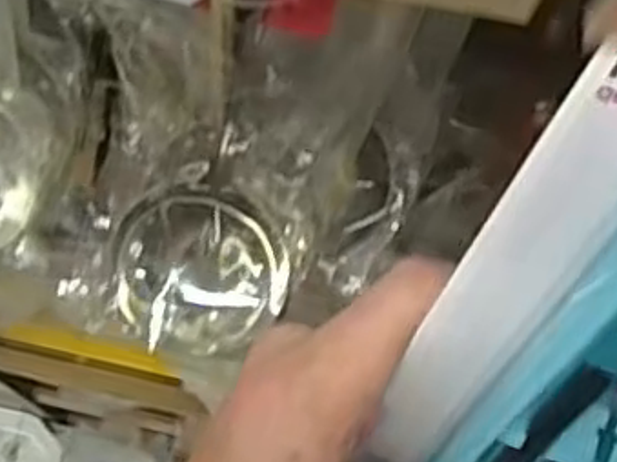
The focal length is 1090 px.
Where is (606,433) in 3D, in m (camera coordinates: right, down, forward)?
(0.067, 0.046, 0.253)

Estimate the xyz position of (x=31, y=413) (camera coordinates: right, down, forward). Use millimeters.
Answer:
(-389, 258, 1499)

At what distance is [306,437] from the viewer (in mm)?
264

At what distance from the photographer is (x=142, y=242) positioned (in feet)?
1.41

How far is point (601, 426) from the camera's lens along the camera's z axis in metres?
0.25

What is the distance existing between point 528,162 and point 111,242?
248mm

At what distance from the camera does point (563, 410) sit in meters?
0.24

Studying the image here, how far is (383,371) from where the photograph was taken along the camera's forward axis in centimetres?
26.7

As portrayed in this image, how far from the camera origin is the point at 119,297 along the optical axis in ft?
1.43

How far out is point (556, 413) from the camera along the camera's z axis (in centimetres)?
24.6

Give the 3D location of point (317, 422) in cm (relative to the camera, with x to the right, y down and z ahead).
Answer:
(0.2, 4.6, 26.3)

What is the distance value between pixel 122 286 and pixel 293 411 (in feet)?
0.60

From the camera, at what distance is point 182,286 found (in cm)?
42.8

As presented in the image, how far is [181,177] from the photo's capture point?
42.9 centimetres
